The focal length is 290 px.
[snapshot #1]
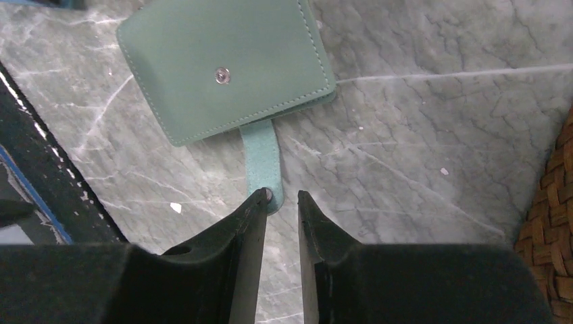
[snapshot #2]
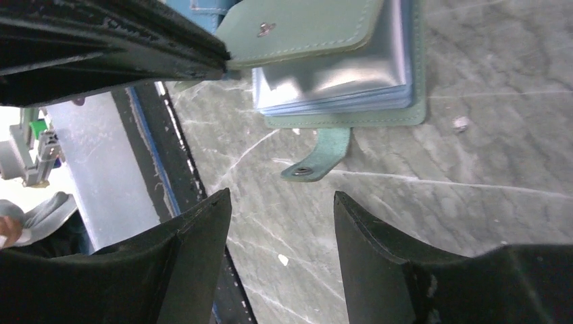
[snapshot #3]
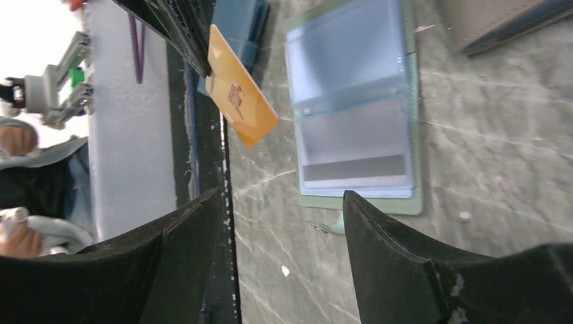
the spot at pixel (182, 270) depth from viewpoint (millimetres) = 98
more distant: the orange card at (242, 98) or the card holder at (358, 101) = card holder
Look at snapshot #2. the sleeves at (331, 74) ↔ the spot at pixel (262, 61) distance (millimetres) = 46
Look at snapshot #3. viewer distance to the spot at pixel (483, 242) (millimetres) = 163
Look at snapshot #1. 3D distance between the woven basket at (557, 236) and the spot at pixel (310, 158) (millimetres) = 115
